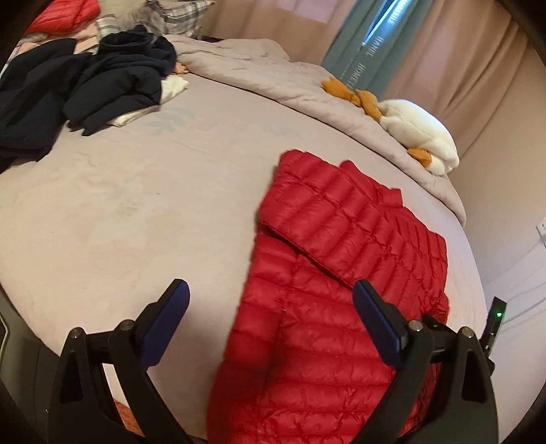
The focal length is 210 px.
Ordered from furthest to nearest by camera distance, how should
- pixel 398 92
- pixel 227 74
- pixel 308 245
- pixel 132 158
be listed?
pixel 398 92 → pixel 227 74 → pixel 132 158 → pixel 308 245

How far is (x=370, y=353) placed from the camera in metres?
0.202

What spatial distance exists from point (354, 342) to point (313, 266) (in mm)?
112

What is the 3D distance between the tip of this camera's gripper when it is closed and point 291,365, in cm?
12.5

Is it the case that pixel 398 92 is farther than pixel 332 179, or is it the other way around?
pixel 398 92

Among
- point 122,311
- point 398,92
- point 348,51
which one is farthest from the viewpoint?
point 398,92

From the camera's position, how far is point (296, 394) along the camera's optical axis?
159 millimetres

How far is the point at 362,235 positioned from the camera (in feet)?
0.932

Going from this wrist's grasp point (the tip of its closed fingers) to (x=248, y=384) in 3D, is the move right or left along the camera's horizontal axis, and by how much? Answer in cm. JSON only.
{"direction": "left", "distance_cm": 2.3}

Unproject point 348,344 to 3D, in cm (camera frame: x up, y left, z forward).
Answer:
(-14.4, -8.9, 20.8)

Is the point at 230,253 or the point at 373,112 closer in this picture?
the point at 230,253

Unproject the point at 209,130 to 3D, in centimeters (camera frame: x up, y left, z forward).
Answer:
(19.9, 13.7, 40.4)

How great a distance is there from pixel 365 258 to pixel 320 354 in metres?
0.142

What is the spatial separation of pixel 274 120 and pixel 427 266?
0.528m

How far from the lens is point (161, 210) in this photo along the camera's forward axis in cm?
25.7

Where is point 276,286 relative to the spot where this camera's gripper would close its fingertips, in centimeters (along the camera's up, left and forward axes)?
(-3.6, -0.4, 10.0)

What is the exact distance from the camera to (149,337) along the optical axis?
0.064 meters

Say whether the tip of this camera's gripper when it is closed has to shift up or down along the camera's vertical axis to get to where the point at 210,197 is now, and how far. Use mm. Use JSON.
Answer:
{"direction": "up", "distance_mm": 74}

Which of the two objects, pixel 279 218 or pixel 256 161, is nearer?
pixel 279 218

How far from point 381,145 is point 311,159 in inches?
19.96

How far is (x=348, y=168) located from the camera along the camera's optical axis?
438 millimetres

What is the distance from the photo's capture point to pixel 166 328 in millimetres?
79

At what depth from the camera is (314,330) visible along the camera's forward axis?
21.3cm

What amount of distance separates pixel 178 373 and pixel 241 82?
772 millimetres

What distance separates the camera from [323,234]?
0.268 meters

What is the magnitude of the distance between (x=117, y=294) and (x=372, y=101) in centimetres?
110.5

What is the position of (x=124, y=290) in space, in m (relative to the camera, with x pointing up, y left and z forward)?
(-0.073, 0.163, 0.179)
